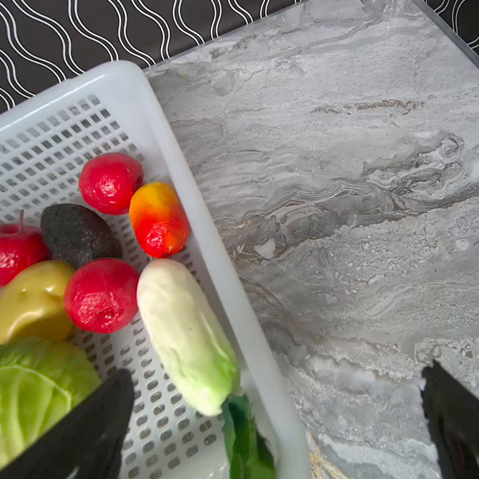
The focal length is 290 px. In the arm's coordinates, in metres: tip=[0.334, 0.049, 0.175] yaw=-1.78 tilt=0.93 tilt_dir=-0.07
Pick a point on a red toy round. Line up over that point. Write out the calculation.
Red toy round: pixel (111, 172)
Going straight down, the gripper lands at: (313, 375)
Offset right in the image ≈ -0.179 m
Offset up in the image ≈ 0.164 m
Image right, in the arm's axes = (cos(yaw), sin(yaw)) = (cos(-1.78), sin(-1.78)) = (-0.208, -0.978)
Image up, in the arm's axes = (-sin(yaw), cos(yaw)) = (0.978, -0.208)
Move = offset right · image right + offset up · image up = -0.179 · (-0.208, -0.978) + 0.164 · (0.978, -0.208) = (0.198, 0.141) m
Goal = tip + move = (0.334, 0.049) + (0.198, 0.141) = (0.532, 0.190) m
Length of the move = √(0.198² + 0.141²) = 0.243 m
Lined up before moving (within 0.02 m)? 0.243 ≥ 0.02, so no
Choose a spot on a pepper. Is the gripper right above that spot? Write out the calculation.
Pepper: pixel (27, 311)
Going straight down, the gripper lands at: (313, 375)
Offset right in the image ≈ -0.226 m
Offset up in the image ≈ 0.046 m
Image right, in the arm's axes = (cos(yaw), sin(yaw)) = (cos(-1.78), sin(-1.78)) = (-0.208, -0.978)
Image up, in the arm's axes = (-sin(yaw), cos(yaw)) = (0.978, -0.208)
Move = offset right · image right + offset up · image up = -0.226 · (-0.208, -0.978) + 0.046 · (0.978, -0.208) = (0.092, 0.211) m
Goal = tip + move = (0.334, 0.049) + (0.092, 0.211) = (0.426, 0.260) m
Length of the move = √(0.092² + 0.211²) = 0.230 m
Lined up (within 0.02 m)? 0.230 ≥ 0.02, so no
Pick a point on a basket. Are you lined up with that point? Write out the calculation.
Basket: pixel (12, 167)
Going straight down, the gripper lands at: (313, 375)
Offset right in the image ≈ -0.277 m
Offset up in the image ≈ 0.171 m
Image right, in the arm's axes = (cos(yaw), sin(yaw)) = (cos(-1.78), sin(-1.78)) = (-0.208, -0.978)
Image up, in the arm's axes = (-sin(yaw), cos(yaw)) = (0.978, -0.208)
Move = offset right · image right + offset up · image up = -0.277 · (-0.208, -0.978) + 0.171 · (0.978, -0.208) = (0.225, 0.235) m
Goal = tip + move = (0.334, 0.049) + (0.225, 0.235) = (0.559, 0.284) m
Length of the move = √(0.225² + 0.235²) = 0.325 m
Lined up (within 0.02 m)? 0.325 ≥ 0.02, so no
